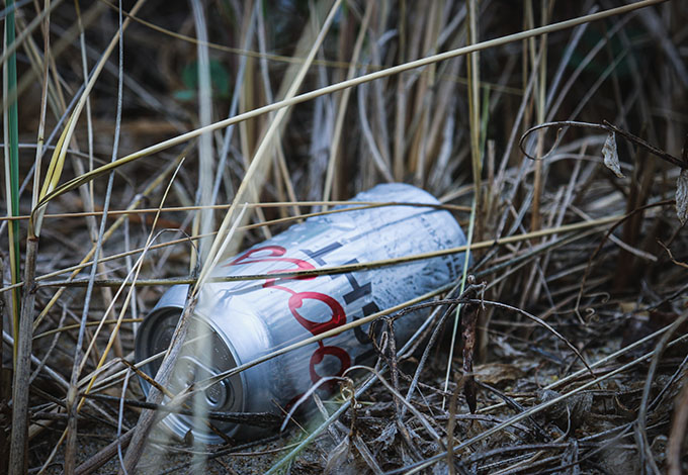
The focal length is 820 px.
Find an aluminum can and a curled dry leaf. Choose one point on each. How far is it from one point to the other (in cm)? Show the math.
Aluminum can: at (303, 305), depth ≈ 36.6 cm
Curled dry leaf: at (682, 196), depth ≈ 33.7 cm
Difference across the image ≈ 16.4 cm
Depth difference = 36.6 - 33.7 = 2.9 cm
Distance = √(difference across the image² + depth difference²) = √(16.4² + 2.9²) = 16.7 cm
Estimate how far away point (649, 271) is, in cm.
46.4
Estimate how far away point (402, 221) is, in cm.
42.1
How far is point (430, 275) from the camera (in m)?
0.411
